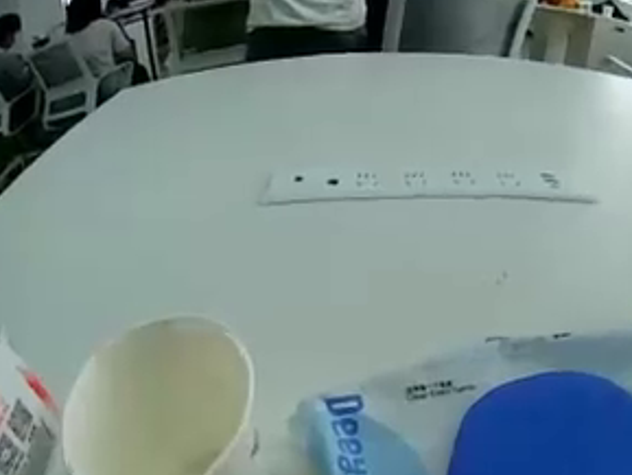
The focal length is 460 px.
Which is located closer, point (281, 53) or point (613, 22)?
point (281, 53)

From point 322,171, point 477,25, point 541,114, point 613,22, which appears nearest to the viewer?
point 322,171

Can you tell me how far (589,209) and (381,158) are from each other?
0.622 feet

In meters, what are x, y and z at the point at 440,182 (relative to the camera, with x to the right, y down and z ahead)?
(0.101, -0.047, 0.376)

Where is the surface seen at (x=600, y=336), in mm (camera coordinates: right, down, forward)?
(140, 44, 194)

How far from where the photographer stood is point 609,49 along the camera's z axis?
2528mm

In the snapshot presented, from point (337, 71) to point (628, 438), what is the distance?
0.695m

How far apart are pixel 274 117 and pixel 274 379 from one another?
40.0cm

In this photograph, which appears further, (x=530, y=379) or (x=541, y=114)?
(x=541, y=114)

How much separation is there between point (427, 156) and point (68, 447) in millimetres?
378

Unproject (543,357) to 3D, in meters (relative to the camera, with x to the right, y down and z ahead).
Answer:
(0.104, 0.053, 0.189)

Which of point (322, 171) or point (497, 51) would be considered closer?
point (322, 171)

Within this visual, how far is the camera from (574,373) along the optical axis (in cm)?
17.7

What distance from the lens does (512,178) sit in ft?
1.245

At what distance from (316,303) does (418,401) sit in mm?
103

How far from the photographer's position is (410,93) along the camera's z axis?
60.0 cm

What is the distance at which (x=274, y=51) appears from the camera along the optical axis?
1243mm

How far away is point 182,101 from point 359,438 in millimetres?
660

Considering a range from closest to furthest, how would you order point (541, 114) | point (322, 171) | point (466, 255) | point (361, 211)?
1. point (466, 255)
2. point (361, 211)
3. point (322, 171)
4. point (541, 114)

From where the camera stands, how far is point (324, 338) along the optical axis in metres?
0.245

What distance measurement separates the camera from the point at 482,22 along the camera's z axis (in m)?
1.180

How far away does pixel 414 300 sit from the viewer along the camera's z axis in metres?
0.260

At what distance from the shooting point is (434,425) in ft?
0.563
